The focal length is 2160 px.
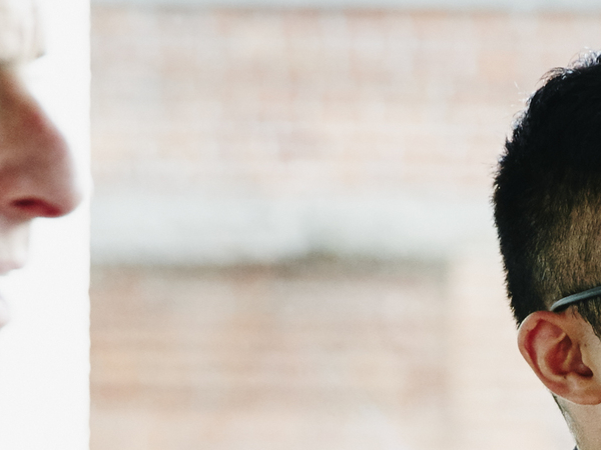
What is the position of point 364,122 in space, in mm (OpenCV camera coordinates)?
(144, -225, 4794)

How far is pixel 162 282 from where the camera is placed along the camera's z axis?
498cm

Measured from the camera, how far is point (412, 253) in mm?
4773

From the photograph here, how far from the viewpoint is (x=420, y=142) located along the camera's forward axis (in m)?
4.75

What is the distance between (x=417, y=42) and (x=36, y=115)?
3.62m

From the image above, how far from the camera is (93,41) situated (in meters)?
5.08

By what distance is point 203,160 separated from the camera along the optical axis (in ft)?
16.2

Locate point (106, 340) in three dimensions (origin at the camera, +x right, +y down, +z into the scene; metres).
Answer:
(-0.41, 0.25, 5.00)

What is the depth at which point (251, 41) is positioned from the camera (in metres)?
4.86

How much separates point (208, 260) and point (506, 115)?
0.74 metres

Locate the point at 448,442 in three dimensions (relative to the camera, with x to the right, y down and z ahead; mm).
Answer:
(326, 474, 4758)

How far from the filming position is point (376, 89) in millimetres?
4771

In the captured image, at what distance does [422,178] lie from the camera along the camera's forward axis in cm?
477

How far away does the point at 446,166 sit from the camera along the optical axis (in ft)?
15.6
